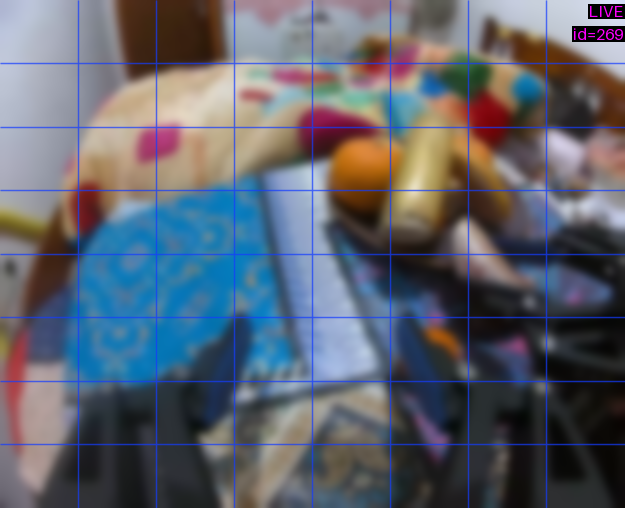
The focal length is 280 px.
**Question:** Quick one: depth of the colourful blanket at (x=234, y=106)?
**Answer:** 46.3 centimetres

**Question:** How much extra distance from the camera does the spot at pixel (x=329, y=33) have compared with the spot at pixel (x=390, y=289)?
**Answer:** 104.8 centimetres

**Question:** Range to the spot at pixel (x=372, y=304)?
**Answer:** 17.4 centimetres

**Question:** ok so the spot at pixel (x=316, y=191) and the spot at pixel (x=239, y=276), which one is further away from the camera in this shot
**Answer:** the spot at pixel (x=316, y=191)

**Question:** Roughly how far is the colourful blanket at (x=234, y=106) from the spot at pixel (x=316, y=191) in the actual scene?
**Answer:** 34.4 centimetres

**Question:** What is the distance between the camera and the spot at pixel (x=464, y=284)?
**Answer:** 13.4 centimetres

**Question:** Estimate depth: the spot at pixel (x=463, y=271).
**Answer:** 13.7 centimetres

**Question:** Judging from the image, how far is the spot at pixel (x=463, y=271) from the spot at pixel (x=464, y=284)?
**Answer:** 0.7 centimetres

